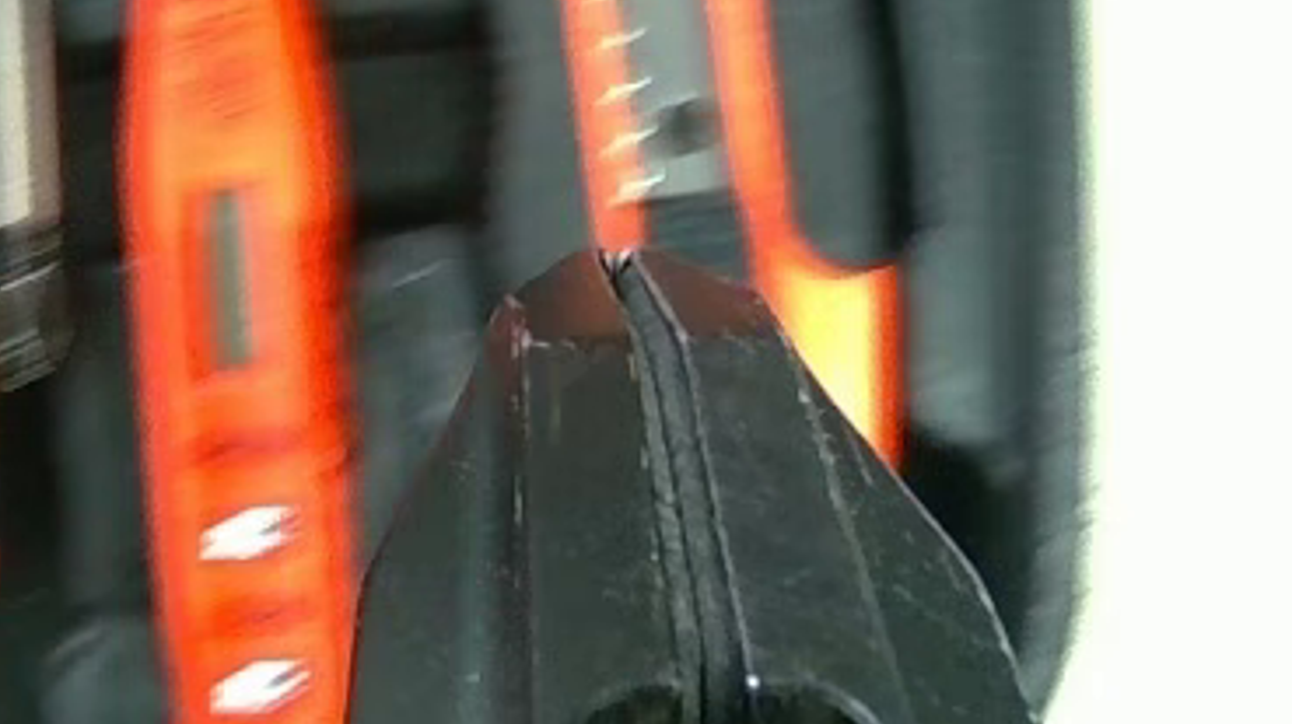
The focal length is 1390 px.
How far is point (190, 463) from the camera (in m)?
0.127
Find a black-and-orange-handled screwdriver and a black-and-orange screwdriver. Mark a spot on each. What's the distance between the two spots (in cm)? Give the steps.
Black-and-orange-handled screwdriver: at (236, 180), depth ≈ 12.8 cm
Black-and-orange screwdriver: at (649, 138), depth ≈ 13.0 cm
Difference across the image ≈ 3.8 cm
Depth difference = 13.0 - 12.8 = 0.2 cm
Total distance = sqrt(difference across the image^2 + depth difference^2) = sqrt(3.8^2 + 0.2^2) = 3.8 cm
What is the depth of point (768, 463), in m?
0.069
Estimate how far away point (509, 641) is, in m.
0.061
